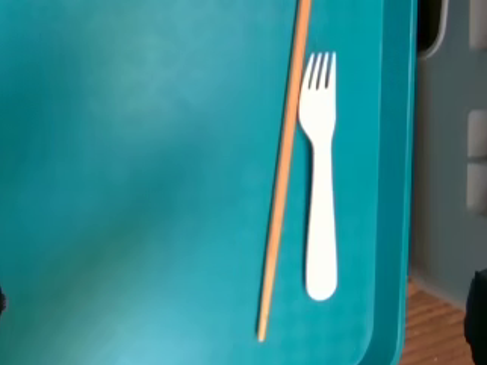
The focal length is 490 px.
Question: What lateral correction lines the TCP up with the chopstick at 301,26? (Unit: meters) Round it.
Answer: 0.04 meters to the right

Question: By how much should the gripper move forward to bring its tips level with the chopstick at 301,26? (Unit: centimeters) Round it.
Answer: approximately 23 centimeters

